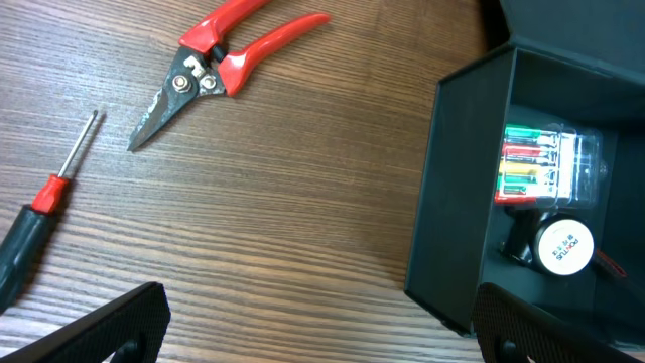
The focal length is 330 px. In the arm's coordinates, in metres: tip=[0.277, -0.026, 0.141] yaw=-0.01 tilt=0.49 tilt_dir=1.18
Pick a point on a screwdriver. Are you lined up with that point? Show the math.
Screwdriver: pixel (34, 223)
Going straight down, the gripper lands at: (280, 226)
Error right in the picture ≈ -0.156 m
Error up in the picture ≈ 0.005 m
Picture right, in the arm's axes = (cos(yaw), sin(yaw)) = (cos(-0.01), sin(-0.01)) = (1.000, -0.010)
Picture up, in the arm's axes = (-sin(yaw), cos(yaw)) = (0.010, 1.000)
Move = error right · picture right + error up · picture up = -0.156 · (1.000, -0.010) + 0.005 · (0.010, 1.000) = (-0.156, 0.007) m
Target = tip + move = (0.277, -0.026) + (-0.156, 0.007) = (0.121, -0.019) m
Length of the move = √((-0.156)² + 0.007²) = 0.156 m
Lined up (within 0.02 m)? 0.156 ≥ 0.02, so no
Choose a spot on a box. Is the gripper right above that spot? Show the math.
Box: pixel (562, 75)
Going straight down, the gripper lands at: (280, 226)
Error right in the picture ≈ 0.186 m
Error up in the picture ≈ 0.110 m
Picture right, in the arm's axes = (cos(yaw), sin(yaw)) = (cos(-0.01), sin(-0.01)) = (1.000, -0.010)
Picture up, in the arm's axes = (-sin(yaw), cos(yaw)) = (0.010, 1.000)
Move = error right · picture right + error up · picture up = 0.186 · (1.000, -0.010) + 0.110 · (0.010, 1.000) = (0.187, 0.108) m
Target = tip + move = (0.277, -0.026) + (0.187, 0.108) = (0.464, 0.082) m
Length of the move = √(0.187² + 0.108²) = 0.216 m
Lined up (within 0.02 m)? 0.216 ≥ 0.02, so no
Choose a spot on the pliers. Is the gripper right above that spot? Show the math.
Pliers: pixel (196, 81)
Going straight down, the gripper lands at: (280, 226)
Error right in the picture ≈ -0.061 m
Error up in the picture ≈ 0.102 m
Picture right, in the arm's axes = (cos(yaw), sin(yaw)) = (cos(-0.01), sin(-0.01)) = (1.000, -0.010)
Picture up, in the arm's axes = (-sin(yaw), cos(yaw)) = (0.010, 1.000)
Move = error right · picture right + error up · picture up = -0.061 · (1.000, -0.010) + 0.102 · (0.010, 1.000) = (-0.060, 0.103) m
Target = tip + move = (0.277, -0.026) + (-0.060, 0.103) = (0.217, 0.077) m
Length of the move = √((-0.060)² + 0.103²) = 0.119 m
Lined up (within 0.02 m)? 0.119 ≥ 0.02, so no
